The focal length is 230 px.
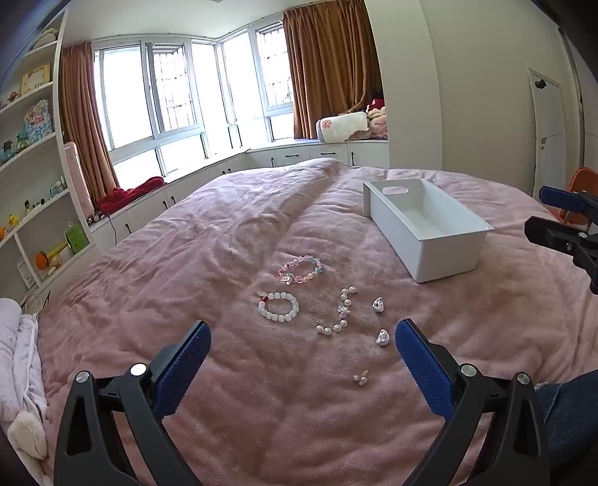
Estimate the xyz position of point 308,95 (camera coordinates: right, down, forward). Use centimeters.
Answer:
(6.7, -167.5, 193.6)

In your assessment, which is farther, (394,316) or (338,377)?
(394,316)

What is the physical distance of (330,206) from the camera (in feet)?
2.092

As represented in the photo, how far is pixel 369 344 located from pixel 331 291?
120 millimetres

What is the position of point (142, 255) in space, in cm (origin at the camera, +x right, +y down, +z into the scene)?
(-54.5, -1.0, 65.2)

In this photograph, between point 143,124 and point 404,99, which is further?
point 143,124

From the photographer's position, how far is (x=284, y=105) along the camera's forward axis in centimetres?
229.6

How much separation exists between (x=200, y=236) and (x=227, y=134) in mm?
2722

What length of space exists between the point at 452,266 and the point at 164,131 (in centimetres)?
266.4

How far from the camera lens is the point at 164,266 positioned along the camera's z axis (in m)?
0.549

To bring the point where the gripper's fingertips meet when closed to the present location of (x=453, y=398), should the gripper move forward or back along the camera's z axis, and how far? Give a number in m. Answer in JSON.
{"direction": "back", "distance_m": 0.078}

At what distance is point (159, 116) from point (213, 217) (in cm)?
202.4

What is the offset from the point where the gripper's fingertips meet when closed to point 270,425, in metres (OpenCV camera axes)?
(-0.036, 0.162, 0.086)

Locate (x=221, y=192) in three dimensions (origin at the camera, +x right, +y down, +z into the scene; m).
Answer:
(-0.387, -0.313, 1.026)

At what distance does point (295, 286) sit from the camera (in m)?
0.400

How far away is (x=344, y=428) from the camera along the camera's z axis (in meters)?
0.210

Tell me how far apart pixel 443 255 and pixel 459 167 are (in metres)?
1.366

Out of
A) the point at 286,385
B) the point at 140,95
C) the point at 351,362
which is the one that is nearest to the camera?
the point at 286,385

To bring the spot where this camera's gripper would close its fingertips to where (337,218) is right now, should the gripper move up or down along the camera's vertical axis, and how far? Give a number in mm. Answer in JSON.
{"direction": "up", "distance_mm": 137}

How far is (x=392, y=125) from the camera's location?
4.142 feet

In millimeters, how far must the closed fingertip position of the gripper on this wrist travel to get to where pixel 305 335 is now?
206

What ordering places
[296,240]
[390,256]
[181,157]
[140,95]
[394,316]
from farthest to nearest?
[181,157] → [140,95] → [296,240] → [390,256] → [394,316]

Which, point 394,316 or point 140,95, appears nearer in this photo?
point 394,316

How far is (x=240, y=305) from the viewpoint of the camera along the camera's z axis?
1.226ft

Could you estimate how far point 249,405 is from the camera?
23.5 centimetres

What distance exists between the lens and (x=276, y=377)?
26.9 centimetres

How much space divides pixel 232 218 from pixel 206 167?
1.379 m
